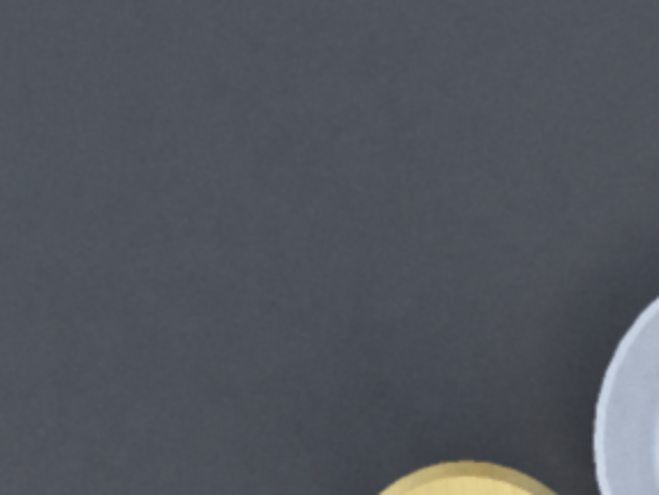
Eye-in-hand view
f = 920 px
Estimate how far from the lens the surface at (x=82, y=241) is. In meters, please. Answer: Roughly 0.396 meters.
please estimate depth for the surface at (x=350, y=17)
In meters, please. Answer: Looks like 0.405 meters.
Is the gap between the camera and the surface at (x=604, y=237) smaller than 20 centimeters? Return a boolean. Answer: False
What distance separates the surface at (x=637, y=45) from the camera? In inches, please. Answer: It's roughly 15.2 inches from the lens.
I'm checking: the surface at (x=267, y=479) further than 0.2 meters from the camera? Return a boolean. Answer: True
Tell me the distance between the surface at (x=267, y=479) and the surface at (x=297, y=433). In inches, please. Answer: Estimated: 0.9 inches.
